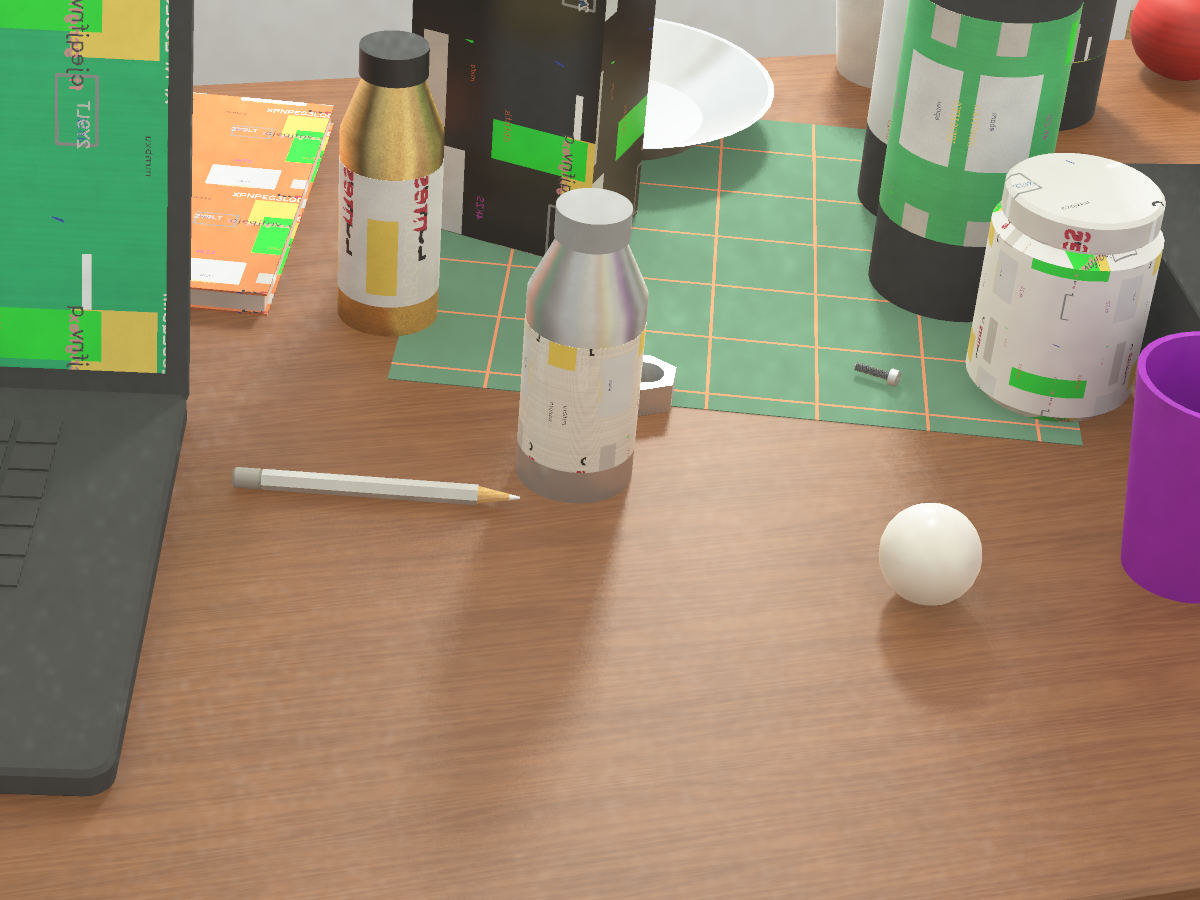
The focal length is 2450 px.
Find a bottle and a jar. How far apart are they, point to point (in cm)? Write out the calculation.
Bottle: pixel (582, 353), depth ≈ 95.4 cm
Jar: pixel (1066, 286), depth ≈ 102.8 cm
Offset in the image plane ≈ 20.5 cm
Depth offset = 102.8 − 95.4 = 7.4 cm
Distance = √(offset in the image plane² + depth offset²) = √(20.5² + 7.4²) = 21.8 cm
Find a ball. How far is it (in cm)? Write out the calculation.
Location: (930, 554)
Edges: (878, 554), (981, 554)
Span in the image = 981 − 878 = 103 px
True span ≈ 3.9 cm
Depth = focal length × true span / span in the image = 2450 × 3.9 / 103 = 92.8 cm
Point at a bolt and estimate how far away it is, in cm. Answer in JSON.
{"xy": [879, 373], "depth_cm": 108.6}
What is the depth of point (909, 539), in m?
0.93
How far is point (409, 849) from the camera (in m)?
0.82
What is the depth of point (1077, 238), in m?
1.02
